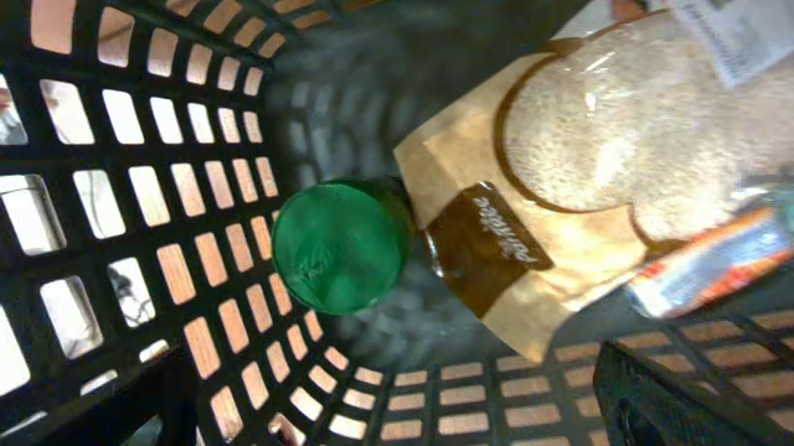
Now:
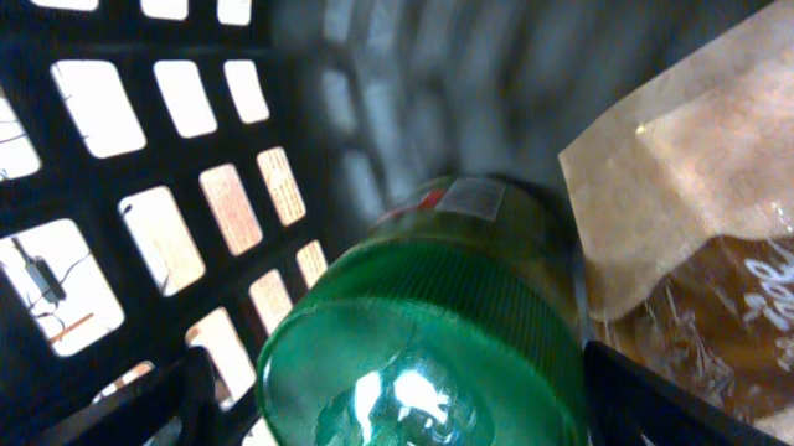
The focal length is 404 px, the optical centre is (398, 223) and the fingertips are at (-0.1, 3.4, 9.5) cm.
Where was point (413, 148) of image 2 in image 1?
[336, 161]
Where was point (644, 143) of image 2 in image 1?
[426, 147]
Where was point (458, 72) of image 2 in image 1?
[359, 124]
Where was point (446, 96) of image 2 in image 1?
[353, 136]
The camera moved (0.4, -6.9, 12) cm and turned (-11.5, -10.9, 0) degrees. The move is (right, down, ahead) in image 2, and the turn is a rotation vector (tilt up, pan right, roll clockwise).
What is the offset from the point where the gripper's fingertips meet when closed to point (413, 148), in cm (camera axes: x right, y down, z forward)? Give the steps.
Same point in image 1: (336, 161)
Lens distortion: small
Without the rotation = (336, 161) rotated by (11.5, 10.9, 0) degrees = (412, 75)
Parallax in y = 75 − 148 = -73 px
Pixels from centre = 75 − 223 = -148 px
Depth = (focal length × move down − pixels from centre × move ahead) ÷ parallax = (404 × (-6.9) − (-148) × 12) ÷ (-73) = (-2787.6 − (-1776)) ÷ (-73) = -1011.6 ÷ (-73) = 13.9 cm
Right of the camera = (x − centre x) × depth ÷ focal length = (413 − 398) × 13.9 ÷ 404 = 0.5 cm
Down from the camera = (y − centre y) × depth ÷ focal length = (148 − 223) × 13.9 ÷ 404 = -2.6 cm
From the fingertips = (right, down, depth) − fingertips = (0.5, -2.6, 13.9) − (-0.1, 3.4, 9.5) = (0.6, -6.0, 4.4) cm
Between the fingers? no
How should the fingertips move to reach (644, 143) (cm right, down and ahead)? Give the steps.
Same point in image 1: (426, 147)
Lens distortion: small
Without the rotation = (426, 147) rotated by (11.5, 10.9, 0) degrees = (510, 54)
Parallax in x = 510 − 644 = -134 px
Pixels from centre = 510 − 398 = 112 px
Depth = (focal length × move right − pixels from centre × move ahead) ÷ parallax = (404 × 0.4 − 112 × 12) ÷ (-134) = (161.6 − 1344) ÷ (-134) = -1182.4 ÷ (-134) = 8.8 cm
Right of the camera = (x − centre x) × depth ÷ focal length = (644 − 398) × 8.8 ÷ 404 = 5.4 cm
Down from the camera = (y − centre y) × depth ÷ focal length = (143 − 223) × 8.8 ÷ 404 = -1.7 cm
From the fingertips = (right, down, depth) − fingertips = (5.4, -1.7, 8.8) − (-0.1, 3.4, 9.5) = (5.5, -5.1, -0.7) cm
Between the fingers? no
